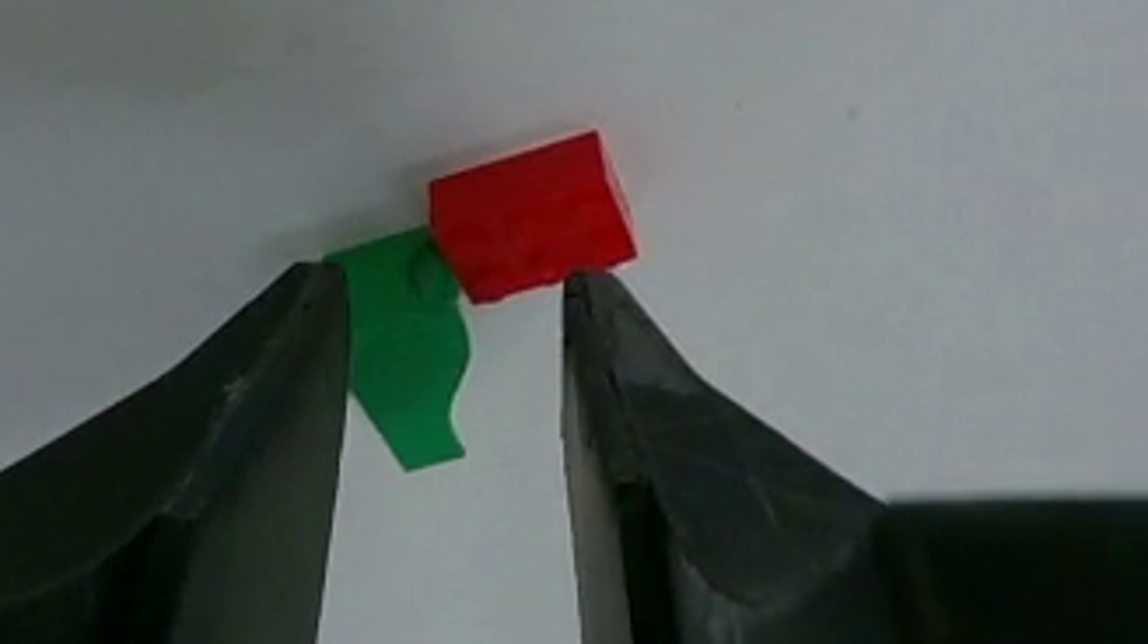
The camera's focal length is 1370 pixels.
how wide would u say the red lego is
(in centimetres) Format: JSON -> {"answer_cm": 1.8}
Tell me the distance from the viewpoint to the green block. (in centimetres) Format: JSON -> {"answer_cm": 18.7}
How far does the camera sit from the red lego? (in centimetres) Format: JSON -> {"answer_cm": 17.8}
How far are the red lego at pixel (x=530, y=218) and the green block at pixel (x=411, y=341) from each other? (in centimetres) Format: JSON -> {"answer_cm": 2.5}
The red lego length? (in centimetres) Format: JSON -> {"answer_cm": 2.5}
